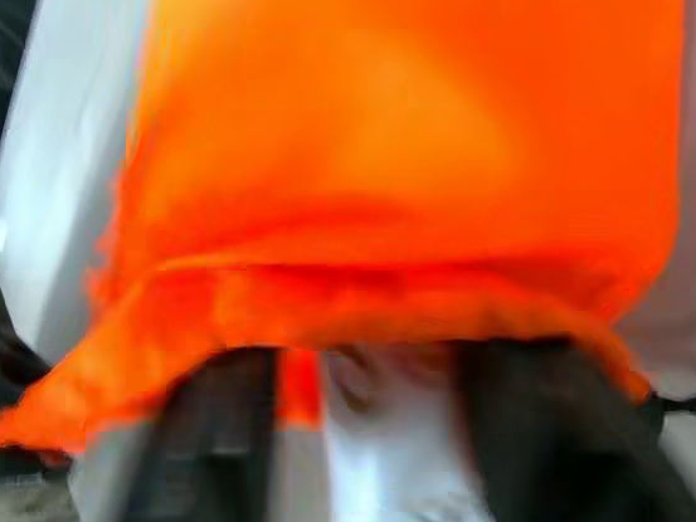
<question>What's the depth to the point at [384, 424] (centimetres)?</question>
<answer>7.5 centimeters</answer>
<question>What's the depth of the point at [519, 367] in this frame (centimetres)?</question>
<answer>6.5 centimeters</answer>
<question>What's the z-distance of the point at [434, 449] from the camera (centimetres)?</question>
<answer>7.2 centimeters</answer>
<question>Is distance camera to the point at [422, 469] smaller than 3 centimeters?</question>
<answer>nope</answer>
<question>Distance of the point at [454, 489] from the lens (centimetres)?</question>
<answer>7.2 centimeters</answer>
<question>How far does the point at [350, 422] lie from the point of view of this shot (centimetres)?</question>
<answer>7.6 centimeters</answer>
<question>Estimate depth: the point at [264, 493]. Use centimetres.</question>
<answer>6.7 centimeters</answer>
<question>Calculate the distance from the point at [434, 449] to the point at [422, 469]. Use centimetres.</question>
<answer>0.4 centimeters</answer>
